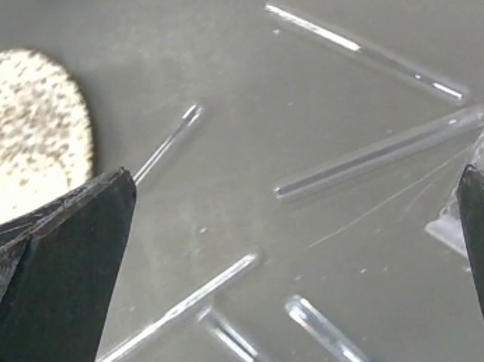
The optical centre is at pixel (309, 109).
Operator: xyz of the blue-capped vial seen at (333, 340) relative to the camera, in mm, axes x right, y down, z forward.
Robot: (17, 164, 390)
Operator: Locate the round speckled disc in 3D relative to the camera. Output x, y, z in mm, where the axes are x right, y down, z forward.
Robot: (-225, 21, 418)
